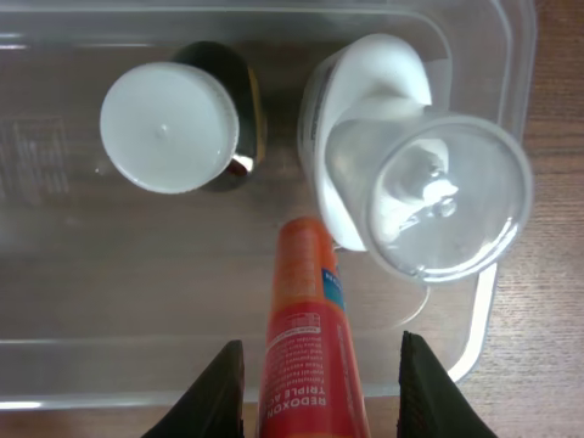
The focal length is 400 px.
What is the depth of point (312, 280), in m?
0.13
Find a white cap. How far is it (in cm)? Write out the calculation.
Position in the image: (170, 121)
Opposite edges: (169, 62), (169, 192)
Size in the image = 192 - 62 = 130 px
Physical size ≈ 2.9 cm
Distance = focal length × physical size / size in the image = 400 × 2.9 / 130 = 8.9 cm
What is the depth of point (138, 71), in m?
0.09
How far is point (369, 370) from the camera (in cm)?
25.2
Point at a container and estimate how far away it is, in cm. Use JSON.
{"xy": [91, 279], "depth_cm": 22.7}
